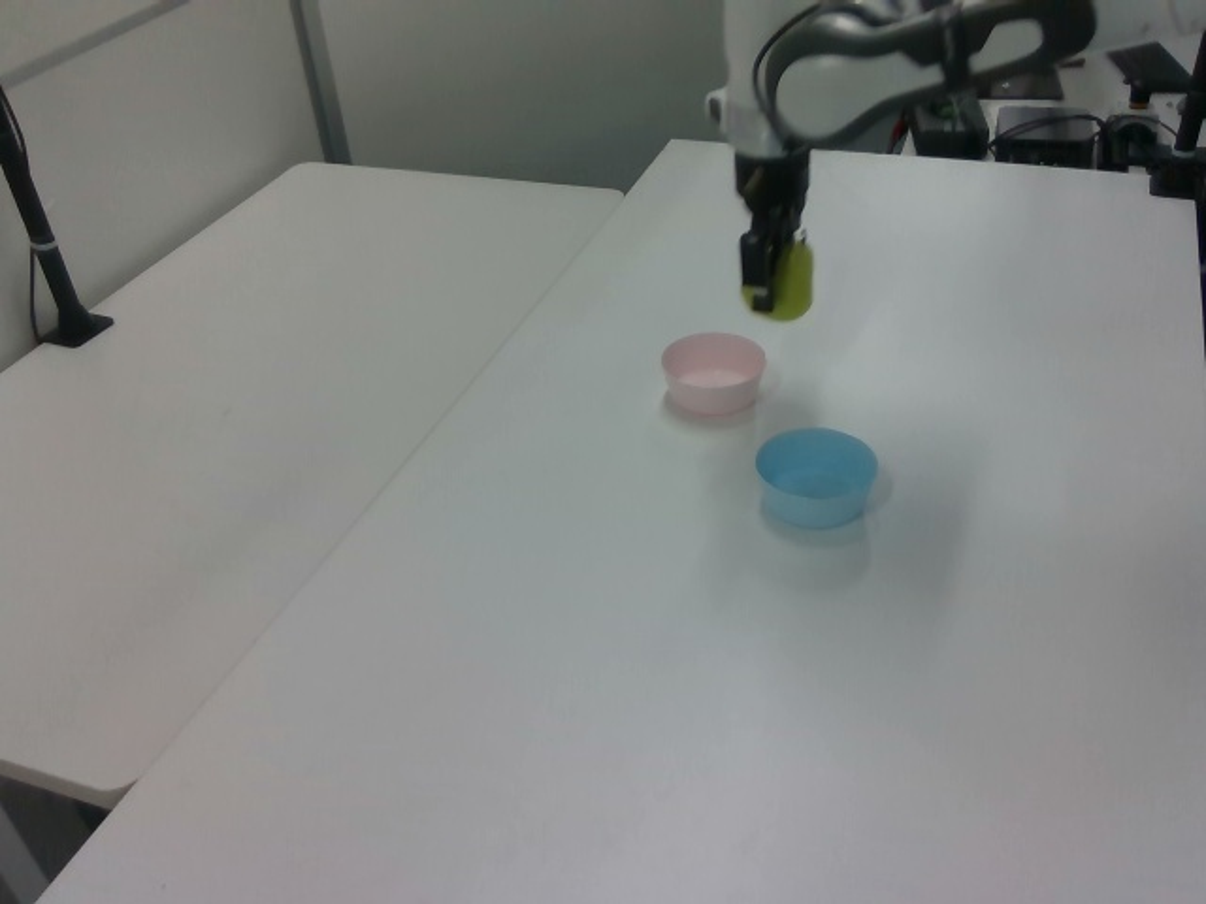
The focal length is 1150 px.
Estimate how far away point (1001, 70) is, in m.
0.877
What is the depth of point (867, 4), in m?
0.967
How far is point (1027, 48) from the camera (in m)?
0.860
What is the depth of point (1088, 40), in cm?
85.3
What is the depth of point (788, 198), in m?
1.126
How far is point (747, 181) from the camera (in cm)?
112.6
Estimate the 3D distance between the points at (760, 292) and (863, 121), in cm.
27.5
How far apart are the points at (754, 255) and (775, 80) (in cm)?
21.8
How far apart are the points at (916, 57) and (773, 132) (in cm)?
20.0
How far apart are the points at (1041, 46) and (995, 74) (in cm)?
3.7
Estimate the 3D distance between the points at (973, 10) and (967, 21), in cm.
1.0
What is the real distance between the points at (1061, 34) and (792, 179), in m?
0.311
